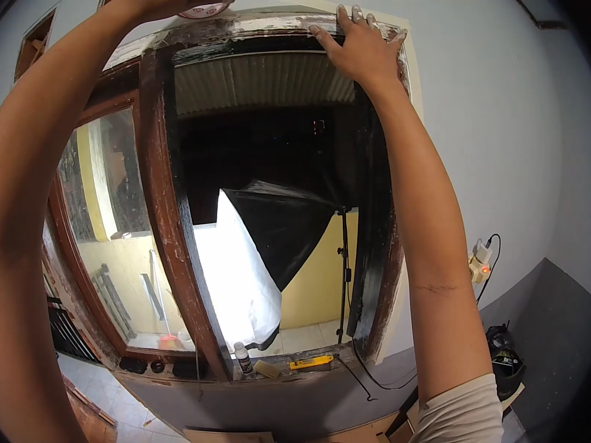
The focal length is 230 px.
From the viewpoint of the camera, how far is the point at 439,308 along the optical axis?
0.649 ft

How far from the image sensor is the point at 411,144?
225 millimetres

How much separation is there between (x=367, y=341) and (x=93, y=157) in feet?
8.573

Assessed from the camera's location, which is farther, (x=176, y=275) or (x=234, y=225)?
(x=234, y=225)

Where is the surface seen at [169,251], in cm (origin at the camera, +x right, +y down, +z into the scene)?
(-21.8, 5.4, 35.0)

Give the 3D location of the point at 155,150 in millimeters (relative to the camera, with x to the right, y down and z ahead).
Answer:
(-215, -111, 290)

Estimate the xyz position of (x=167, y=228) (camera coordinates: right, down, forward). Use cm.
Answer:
(-21.2, 1.3, 33.5)

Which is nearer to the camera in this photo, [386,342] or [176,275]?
[176,275]

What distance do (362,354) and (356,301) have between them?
167 millimetres

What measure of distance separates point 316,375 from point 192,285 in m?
0.443

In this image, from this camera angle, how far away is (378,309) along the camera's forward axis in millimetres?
485

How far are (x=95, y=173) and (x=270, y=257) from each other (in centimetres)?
206.9

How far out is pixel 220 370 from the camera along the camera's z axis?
0.474 m

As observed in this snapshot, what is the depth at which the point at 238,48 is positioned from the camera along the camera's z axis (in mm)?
297

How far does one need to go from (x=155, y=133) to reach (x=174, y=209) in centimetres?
12.9

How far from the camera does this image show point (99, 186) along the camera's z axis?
146.6 centimetres

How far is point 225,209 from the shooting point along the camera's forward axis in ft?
2.161

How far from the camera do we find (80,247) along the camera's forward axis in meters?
1.314

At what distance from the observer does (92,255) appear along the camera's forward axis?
143.5cm

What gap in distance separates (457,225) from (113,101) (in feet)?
1.995
